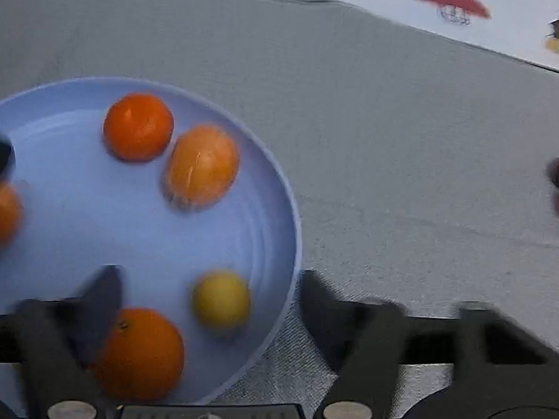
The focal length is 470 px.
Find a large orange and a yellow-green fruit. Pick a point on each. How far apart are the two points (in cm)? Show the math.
Large orange: at (137, 122), depth ~ 25.1 cm
Yellow-green fruit: at (220, 297), depth ~ 18.8 cm
Difference across the image ~ 8.9 cm
Depth difference = 25.1 - 18.8 = 6.3 cm
Straight-line distance = sqrt(difference across the image**2 + depth difference**2) = sqrt(8.9**2 + 6.3**2) = 10.9 cm
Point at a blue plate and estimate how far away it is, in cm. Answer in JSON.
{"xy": [95, 210], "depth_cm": 23.7}
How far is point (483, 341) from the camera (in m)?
0.073
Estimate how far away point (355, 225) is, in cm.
24.2
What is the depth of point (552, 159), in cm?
27.8
